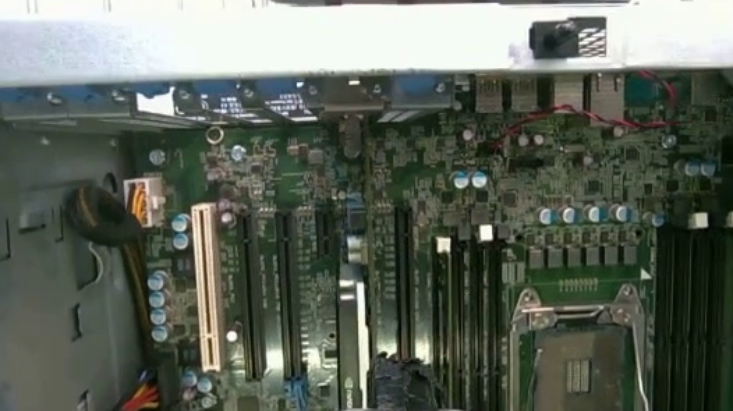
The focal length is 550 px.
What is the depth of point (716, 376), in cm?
30.6
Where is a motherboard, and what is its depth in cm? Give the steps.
Pixel: (463, 250)
Opposite edges: (147, 267), (656, 263)
Size in pixels = sqrt((656 - 147)^2 + (267 - 263)^2) = 509 px
Physical size ≈ 27.3 cm
Distance = focal length * physical size / size in pixels = 550 * 27.3 / 509 = 29.5 cm
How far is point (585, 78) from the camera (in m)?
0.260
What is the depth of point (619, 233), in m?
0.296
